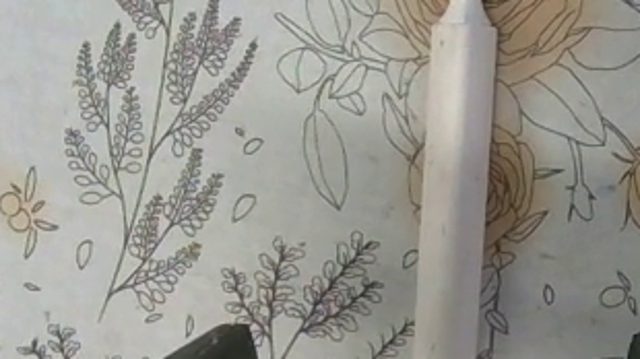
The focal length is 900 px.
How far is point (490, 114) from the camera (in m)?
0.18
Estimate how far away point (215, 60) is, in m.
0.18
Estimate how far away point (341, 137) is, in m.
0.18
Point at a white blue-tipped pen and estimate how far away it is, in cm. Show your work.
Pixel: (451, 194)
Opposite edges: (421, 194), (487, 197)
Span in pixels = sqrt((487 - 421)^2 + (197 - 194)^2) = 66 px
Real span ≈ 1.3 cm
Depth = focal length * real span / span in pixels = 900 * 1.3 / 66 = 17.7 cm
